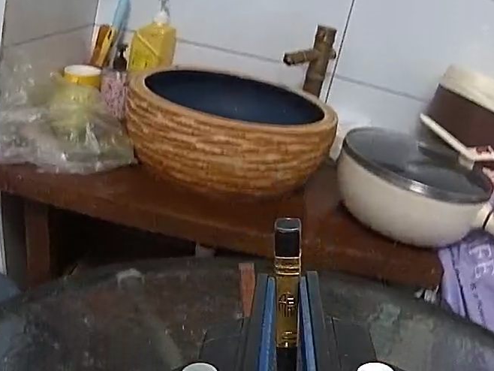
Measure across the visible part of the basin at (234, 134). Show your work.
Physical size ≈ 33.9 cm
Opposite edges: (127, 116), (328, 152)
Apparent size = sqrt((328 - 127)^2 + (152 - 116)^2) = 204 px
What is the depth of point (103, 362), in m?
0.389
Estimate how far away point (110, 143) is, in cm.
72.5
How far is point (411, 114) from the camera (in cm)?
110.6
